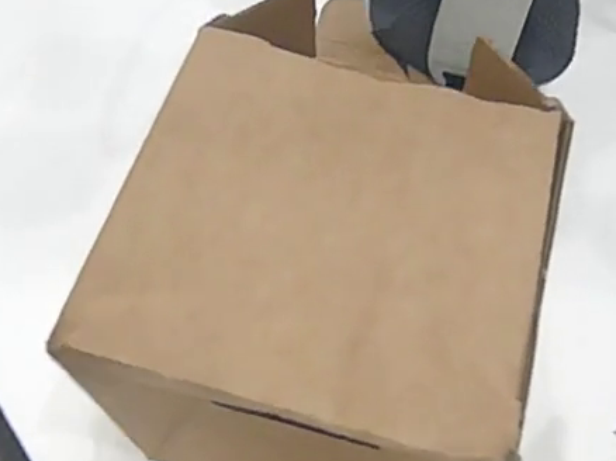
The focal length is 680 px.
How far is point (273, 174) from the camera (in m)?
0.126
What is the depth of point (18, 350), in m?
0.198
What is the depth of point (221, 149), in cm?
12.8
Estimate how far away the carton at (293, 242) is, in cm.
12.1
